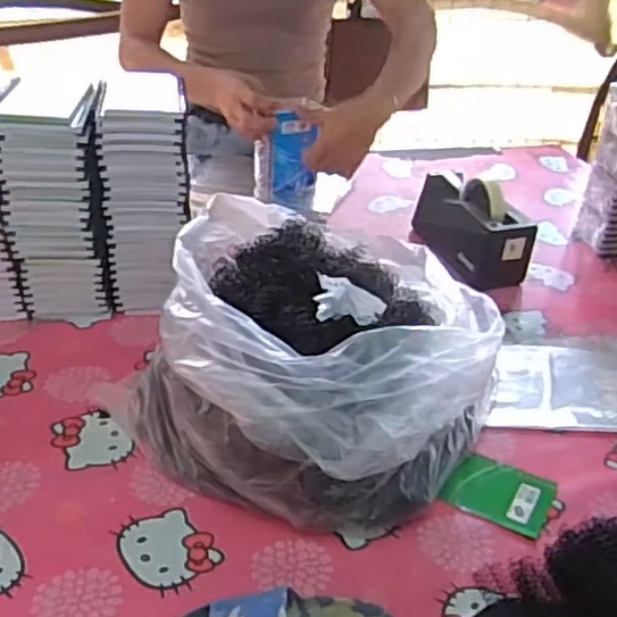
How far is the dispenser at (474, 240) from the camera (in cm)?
103.3
